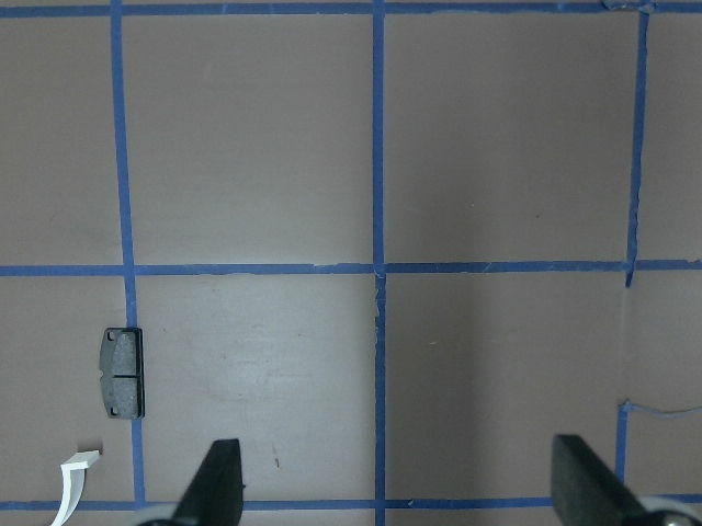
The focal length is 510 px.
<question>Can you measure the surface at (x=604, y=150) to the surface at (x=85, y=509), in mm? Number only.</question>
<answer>617</answer>
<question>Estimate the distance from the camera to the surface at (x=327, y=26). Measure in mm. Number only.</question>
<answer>465</answer>
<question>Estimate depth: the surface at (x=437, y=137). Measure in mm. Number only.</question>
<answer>475</answer>
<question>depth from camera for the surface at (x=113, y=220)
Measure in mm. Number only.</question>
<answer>482</answer>
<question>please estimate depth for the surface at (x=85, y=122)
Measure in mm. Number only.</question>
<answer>472</answer>
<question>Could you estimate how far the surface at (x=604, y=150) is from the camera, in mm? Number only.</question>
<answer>477</answer>
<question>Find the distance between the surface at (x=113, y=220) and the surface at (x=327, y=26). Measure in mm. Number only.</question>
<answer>269</answer>
